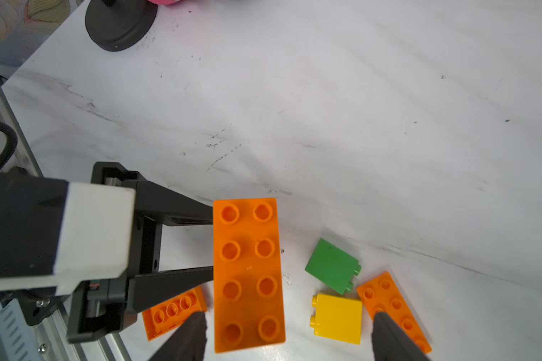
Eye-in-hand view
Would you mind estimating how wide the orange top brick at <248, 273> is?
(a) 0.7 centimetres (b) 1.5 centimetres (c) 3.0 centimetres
(c)
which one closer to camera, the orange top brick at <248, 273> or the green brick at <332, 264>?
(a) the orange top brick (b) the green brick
(a)
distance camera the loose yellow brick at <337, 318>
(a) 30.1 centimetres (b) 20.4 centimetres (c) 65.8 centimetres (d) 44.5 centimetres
(b)
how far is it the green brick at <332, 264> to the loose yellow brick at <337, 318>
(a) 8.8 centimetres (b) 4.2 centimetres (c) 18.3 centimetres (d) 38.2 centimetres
(b)
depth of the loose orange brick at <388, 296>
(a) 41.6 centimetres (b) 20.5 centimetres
(b)
